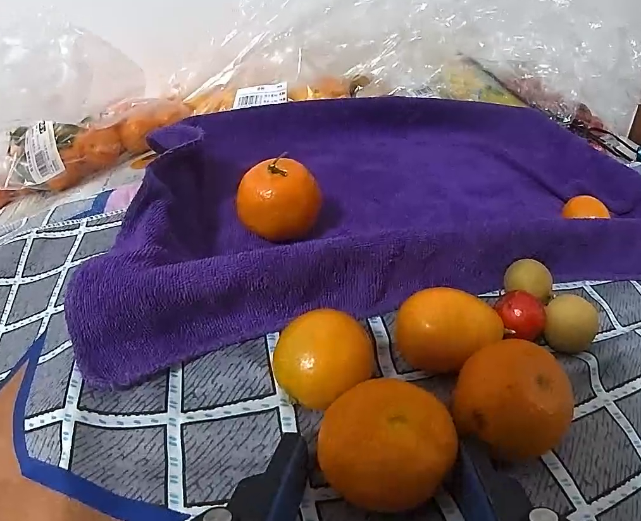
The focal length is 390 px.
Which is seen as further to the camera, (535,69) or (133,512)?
(535,69)

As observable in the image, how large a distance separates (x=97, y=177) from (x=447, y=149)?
0.30 m

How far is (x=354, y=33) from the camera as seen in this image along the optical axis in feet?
1.19

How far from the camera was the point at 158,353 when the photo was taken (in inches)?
5.48

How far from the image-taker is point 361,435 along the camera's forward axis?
92 mm

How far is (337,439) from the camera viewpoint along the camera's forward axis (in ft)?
0.31

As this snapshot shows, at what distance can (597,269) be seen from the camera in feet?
0.59

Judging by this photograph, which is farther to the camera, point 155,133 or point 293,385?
point 155,133

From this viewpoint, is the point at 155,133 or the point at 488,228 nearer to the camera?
the point at 488,228

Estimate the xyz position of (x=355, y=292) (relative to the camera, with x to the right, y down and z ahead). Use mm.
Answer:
(14, 13, 153)

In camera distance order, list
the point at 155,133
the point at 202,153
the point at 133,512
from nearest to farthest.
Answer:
the point at 133,512 < the point at 202,153 < the point at 155,133

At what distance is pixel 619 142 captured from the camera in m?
0.36

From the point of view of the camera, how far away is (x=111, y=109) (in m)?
0.33

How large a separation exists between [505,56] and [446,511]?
423 millimetres

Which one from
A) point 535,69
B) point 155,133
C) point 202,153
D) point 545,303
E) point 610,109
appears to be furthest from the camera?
point 610,109

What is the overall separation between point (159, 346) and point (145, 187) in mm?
83

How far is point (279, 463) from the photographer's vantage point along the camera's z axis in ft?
0.29

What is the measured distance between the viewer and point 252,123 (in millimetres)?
297

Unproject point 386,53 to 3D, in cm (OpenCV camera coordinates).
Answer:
(5.9, -22.4, 36.9)

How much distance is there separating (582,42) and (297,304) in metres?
0.39

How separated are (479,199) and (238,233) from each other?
151 millimetres

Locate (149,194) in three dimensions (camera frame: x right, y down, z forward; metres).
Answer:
(-0.084, -0.036, 0.177)

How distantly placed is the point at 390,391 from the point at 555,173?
0.28m
